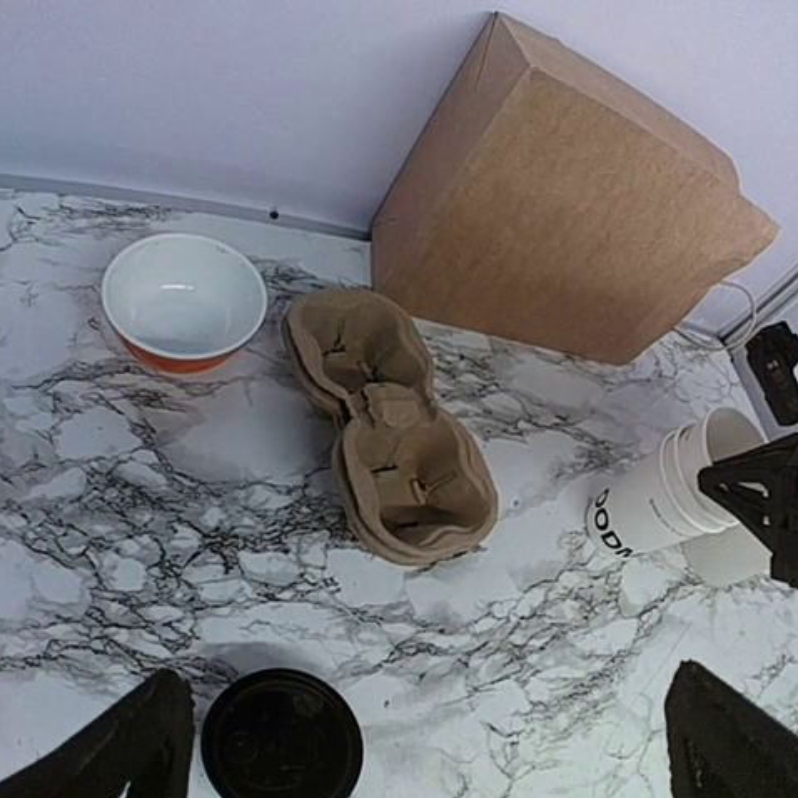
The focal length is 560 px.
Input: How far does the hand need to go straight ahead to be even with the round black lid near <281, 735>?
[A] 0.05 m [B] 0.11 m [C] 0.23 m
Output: [B]
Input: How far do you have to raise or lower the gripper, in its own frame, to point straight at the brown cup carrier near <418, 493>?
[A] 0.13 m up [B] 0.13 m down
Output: [B]
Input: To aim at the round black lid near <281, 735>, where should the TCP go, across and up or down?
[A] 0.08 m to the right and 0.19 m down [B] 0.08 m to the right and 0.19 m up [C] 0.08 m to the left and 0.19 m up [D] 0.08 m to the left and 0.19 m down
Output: [D]
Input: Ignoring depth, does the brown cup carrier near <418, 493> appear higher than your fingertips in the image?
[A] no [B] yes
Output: [B]
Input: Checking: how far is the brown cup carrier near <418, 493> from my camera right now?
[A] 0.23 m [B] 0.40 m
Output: [B]
